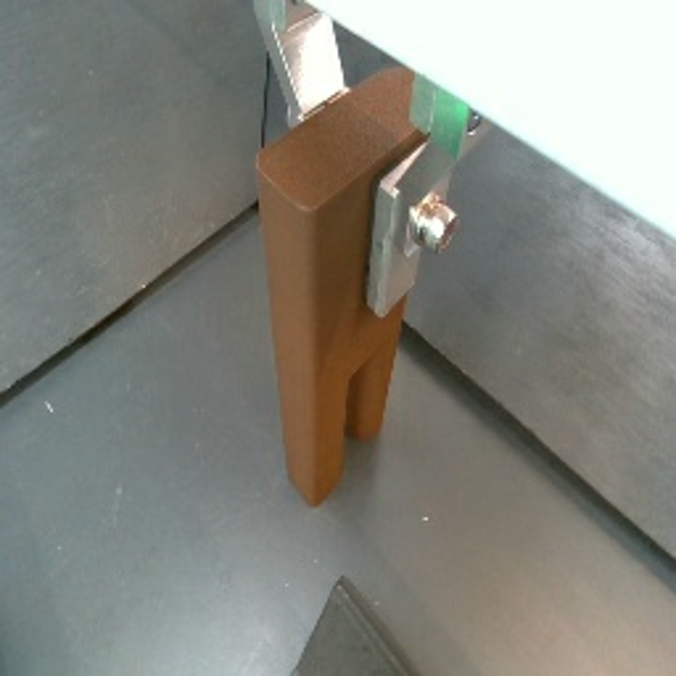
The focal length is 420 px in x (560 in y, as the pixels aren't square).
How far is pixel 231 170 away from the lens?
1.050ft

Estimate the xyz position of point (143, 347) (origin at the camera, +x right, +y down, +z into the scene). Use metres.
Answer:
(-0.124, 0.003, 0.273)

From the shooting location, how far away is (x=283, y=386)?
0.576ft

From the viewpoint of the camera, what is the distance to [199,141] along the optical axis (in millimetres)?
307

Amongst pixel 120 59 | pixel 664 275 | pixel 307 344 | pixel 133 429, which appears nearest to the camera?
pixel 307 344

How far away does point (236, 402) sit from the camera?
0.252 m

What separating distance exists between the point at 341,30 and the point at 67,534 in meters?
0.302

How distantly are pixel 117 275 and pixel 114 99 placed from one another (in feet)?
0.295

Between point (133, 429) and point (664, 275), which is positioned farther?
point (133, 429)

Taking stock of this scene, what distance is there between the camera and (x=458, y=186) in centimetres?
25.2

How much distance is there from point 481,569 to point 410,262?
0.127m

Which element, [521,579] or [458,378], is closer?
[521,579]

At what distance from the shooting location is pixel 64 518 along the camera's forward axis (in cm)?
21.8

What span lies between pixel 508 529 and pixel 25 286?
0.300 meters

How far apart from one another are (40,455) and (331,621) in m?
0.185

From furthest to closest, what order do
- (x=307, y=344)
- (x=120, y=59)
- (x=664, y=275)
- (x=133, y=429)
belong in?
1. (x=120, y=59)
2. (x=133, y=429)
3. (x=664, y=275)
4. (x=307, y=344)

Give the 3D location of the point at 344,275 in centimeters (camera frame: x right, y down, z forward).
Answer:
(0.5, -1.6, 14.1)

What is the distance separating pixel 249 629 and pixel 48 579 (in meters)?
0.104

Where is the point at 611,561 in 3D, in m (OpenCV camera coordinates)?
(0.140, 0.082, 0.203)

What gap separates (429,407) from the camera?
24.8 cm

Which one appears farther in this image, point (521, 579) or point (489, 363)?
point (489, 363)

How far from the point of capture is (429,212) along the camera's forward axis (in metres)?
0.130

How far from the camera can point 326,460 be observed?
0.199m
